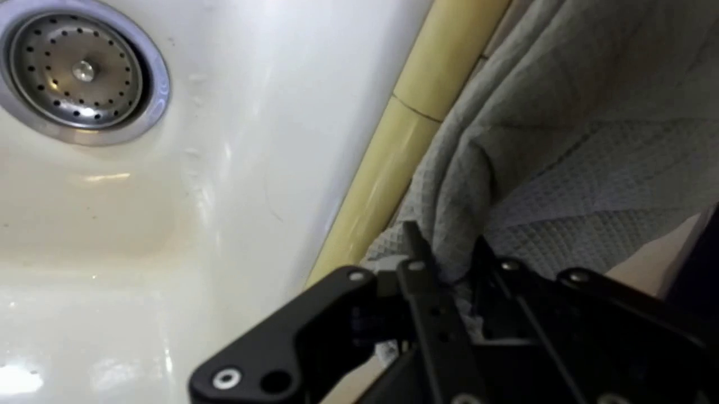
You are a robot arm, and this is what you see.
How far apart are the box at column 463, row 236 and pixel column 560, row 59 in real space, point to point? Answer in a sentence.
I can't see the box here.

